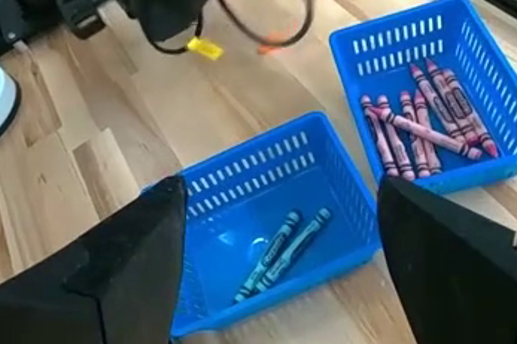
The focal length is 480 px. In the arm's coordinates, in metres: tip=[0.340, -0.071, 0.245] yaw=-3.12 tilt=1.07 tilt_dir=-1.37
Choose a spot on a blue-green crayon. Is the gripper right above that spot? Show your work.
Blue-green crayon: pixel (288, 227)
Where the gripper would land: below the image
Offset right in the image: about -0.054 m
Offset up in the image: about 0.110 m
Image right, in the arm's axes = (cos(yaw), sin(yaw)) = (cos(-3.12), sin(-3.12)) = (-1.000, -0.022)
Image up, in the arm's axes = (-sin(yaw), cos(yaw)) = (0.022, -1.000)
Move = offset right * image right + offset up * image up = -0.054 * (-1.000, -0.022) + 0.110 * (0.022, -1.000) = (0.056, -0.109) m
Target = tip + move = (0.340, -0.071) + (0.056, -0.109) = (0.396, -0.180) m
Length of the move = sqrt(0.056^2 + (-0.109)^2) = 0.123 m
Lined up (within 0.02 m)? 0.123 >= 0.02, so no
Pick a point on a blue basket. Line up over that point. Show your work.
Blue basket: pixel (437, 32)
Where the gripper would land: below the image
Offset right in the image: about 0.089 m
Offset up in the image: about 0.253 m
Image right, in the arm's axes = (cos(yaw), sin(yaw)) = (cos(-3.12), sin(-3.12)) = (-1.000, -0.022)
Image up, in the arm's axes = (-sin(yaw), cos(yaw)) = (0.022, -1.000)
Move = offset right * image right + offset up * image up = 0.089 * (-1.000, -0.022) + 0.253 * (0.022, -1.000) = (-0.083, -0.255) m
Target = tip + move = (0.340, -0.071) + (-0.083, -0.255) = (0.257, -0.326) m
Length of the move = sqrt((-0.083)^2 + (-0.255)^2) = 0.268 m
Lined up before moving (within 0.02 m)? 0.268 >= 0.02, so no
